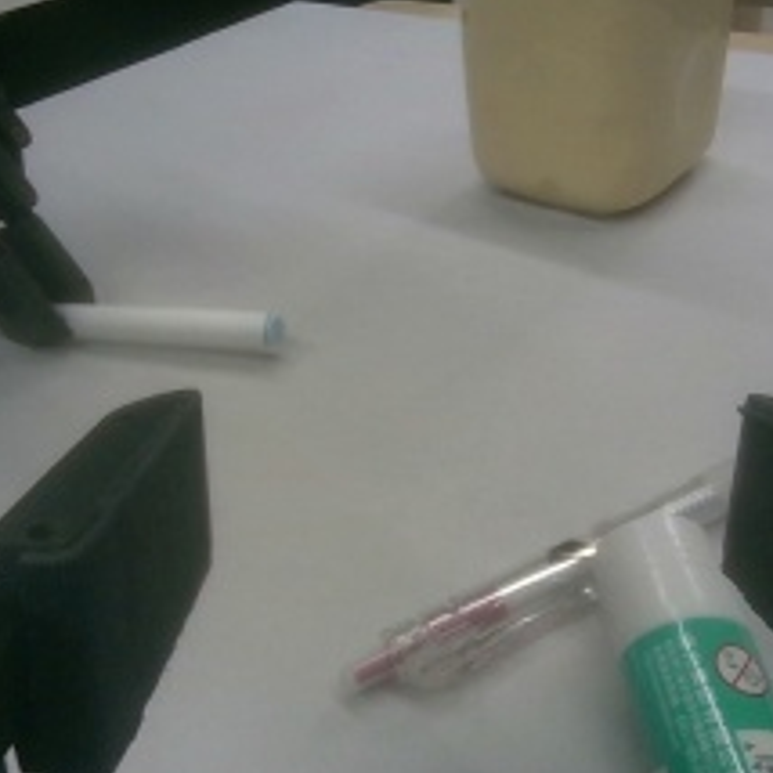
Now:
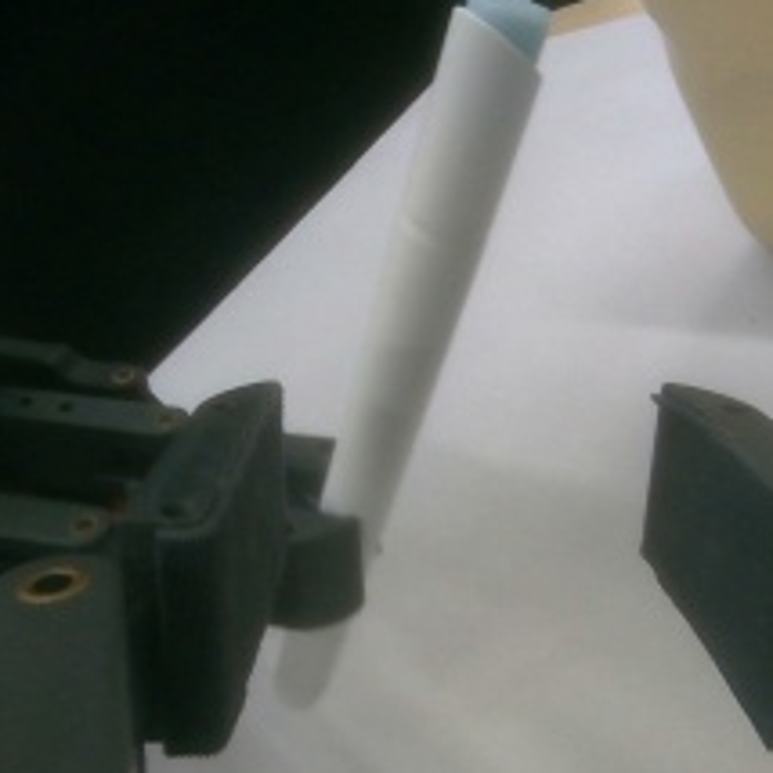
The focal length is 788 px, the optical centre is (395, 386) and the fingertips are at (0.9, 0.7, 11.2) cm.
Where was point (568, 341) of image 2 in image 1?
[329, 207]
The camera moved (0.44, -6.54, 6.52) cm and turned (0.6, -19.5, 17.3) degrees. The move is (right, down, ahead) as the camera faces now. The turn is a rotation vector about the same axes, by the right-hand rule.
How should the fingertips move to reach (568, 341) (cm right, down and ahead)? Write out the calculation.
Same point in image 1: (329, 207)
Lens distortion: small
Without the rotation = (329, 207) rotated by (-0.6, 19.5, -17.3) degrees = (546, 200)
Parallax in y = 200 - 341 = -141 px
Pixels from centre = 200 - 386 = -186 px
Depth = (focal length * move down - pixels from centre * move ahead) / parallax = (788 * (-6.54) - (-186) * 6.52) / (-141) = (-5153.52 - (-1212.72)) / (-141) = -3940.8 / (-141) = 27.9 cm
Right of the camera = (x - centre x) * depth / focal length = (568 - 395) * 27.9 / 788 = 6.1 cm
Down from the camera = (y - centre y) * depth / focal length = (341 - 386) * 27.9 / 788 = -1.6 cm
Offset = (right, down, depth) - fingertips = (6.1, -1.6, 27.9) - (0.9, 0.7, 11.2) = (5.2, -2.3, 16.7) cm
Would the fingertips close on that exact spot? no
